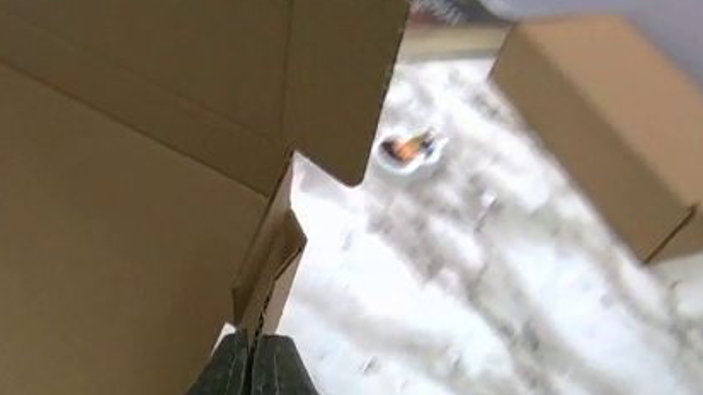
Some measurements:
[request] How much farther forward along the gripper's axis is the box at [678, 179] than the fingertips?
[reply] 191 mm.
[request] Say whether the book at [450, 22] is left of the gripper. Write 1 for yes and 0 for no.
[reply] 0
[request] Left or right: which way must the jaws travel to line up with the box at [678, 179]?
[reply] Right.
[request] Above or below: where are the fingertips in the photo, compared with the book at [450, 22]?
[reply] Below.
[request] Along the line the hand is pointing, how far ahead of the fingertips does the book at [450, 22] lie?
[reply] 378 mm.
